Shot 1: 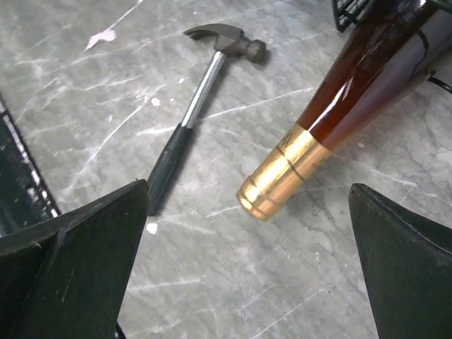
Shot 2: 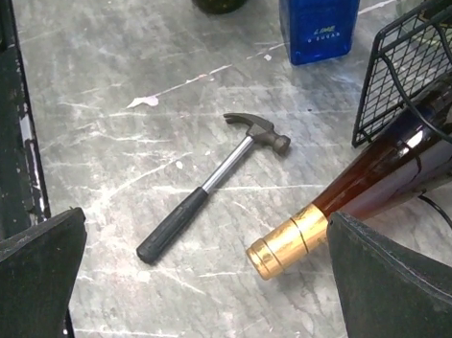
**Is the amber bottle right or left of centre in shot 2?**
right

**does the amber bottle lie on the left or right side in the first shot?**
right

